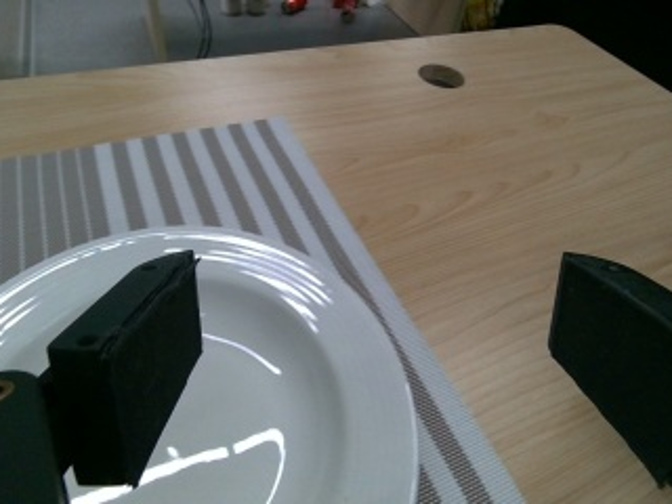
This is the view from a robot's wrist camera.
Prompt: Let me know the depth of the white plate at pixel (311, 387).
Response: The depth is 8.6 in.

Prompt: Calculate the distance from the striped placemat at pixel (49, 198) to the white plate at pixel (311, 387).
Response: ~8.8 in

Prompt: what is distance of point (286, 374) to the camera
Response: Approximately 8.9 in.

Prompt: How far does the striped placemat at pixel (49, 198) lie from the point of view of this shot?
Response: Looks like 11.9 in.

